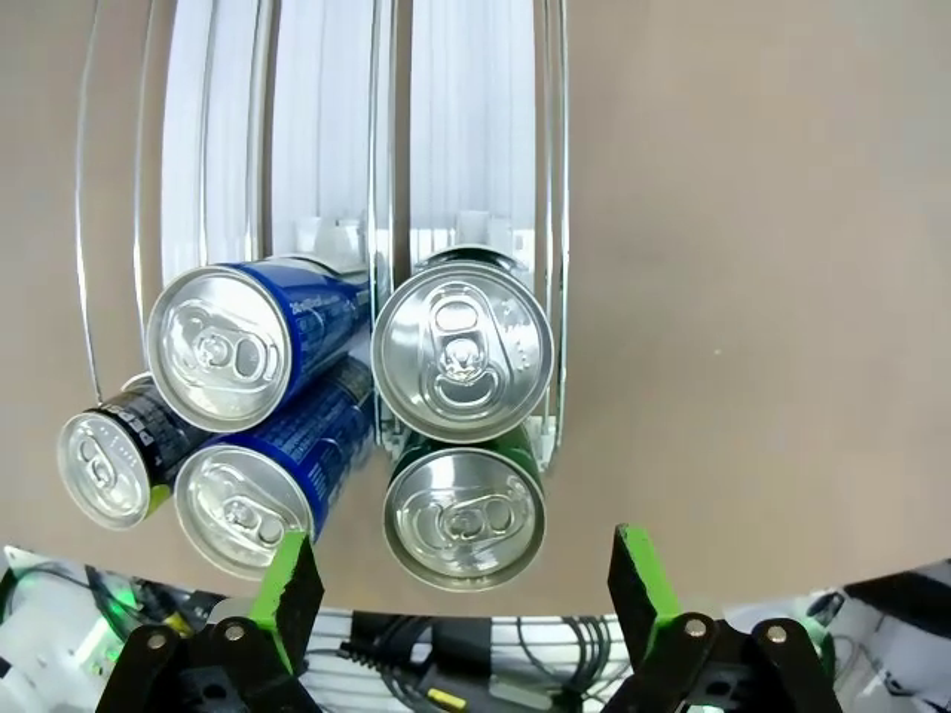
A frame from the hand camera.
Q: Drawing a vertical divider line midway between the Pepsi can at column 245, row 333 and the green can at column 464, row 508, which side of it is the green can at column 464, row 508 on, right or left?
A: Right.
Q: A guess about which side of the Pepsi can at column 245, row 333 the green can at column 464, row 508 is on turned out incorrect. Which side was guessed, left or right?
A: Left.
